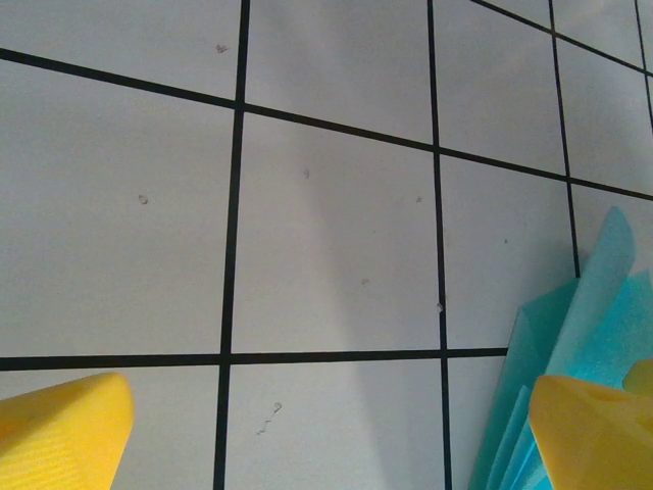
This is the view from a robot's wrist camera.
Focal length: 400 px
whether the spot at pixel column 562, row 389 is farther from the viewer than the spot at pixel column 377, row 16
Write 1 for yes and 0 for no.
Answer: 0
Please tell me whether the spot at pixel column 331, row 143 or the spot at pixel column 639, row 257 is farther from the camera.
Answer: spot at pixel column 639, row 257
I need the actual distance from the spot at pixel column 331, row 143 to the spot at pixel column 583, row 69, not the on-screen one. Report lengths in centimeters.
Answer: 20.6
